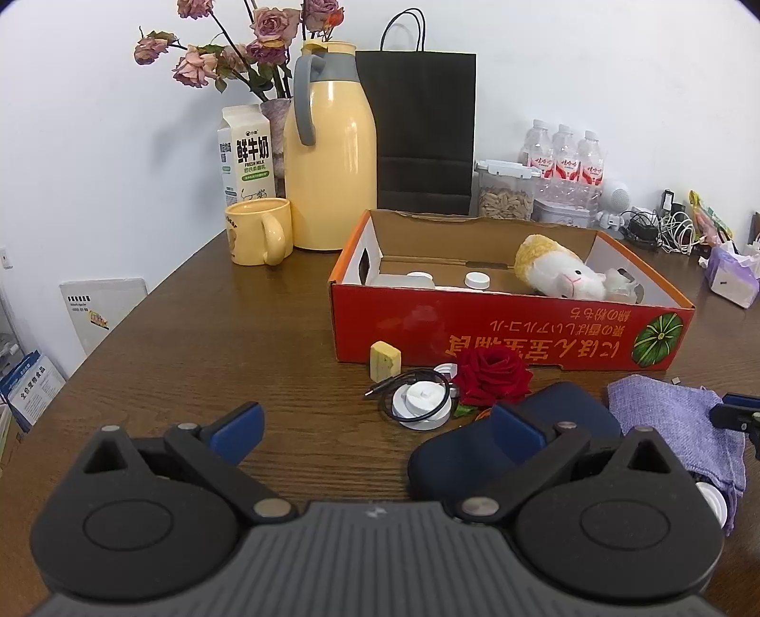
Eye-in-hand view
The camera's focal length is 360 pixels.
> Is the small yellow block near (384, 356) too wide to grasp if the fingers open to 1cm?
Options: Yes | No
Yes
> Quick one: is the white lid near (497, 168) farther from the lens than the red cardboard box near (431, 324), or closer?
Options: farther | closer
farther
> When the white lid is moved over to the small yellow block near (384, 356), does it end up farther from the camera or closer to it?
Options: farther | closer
closer
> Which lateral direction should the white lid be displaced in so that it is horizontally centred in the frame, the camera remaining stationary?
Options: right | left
left
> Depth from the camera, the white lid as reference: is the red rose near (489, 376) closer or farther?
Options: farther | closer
closer
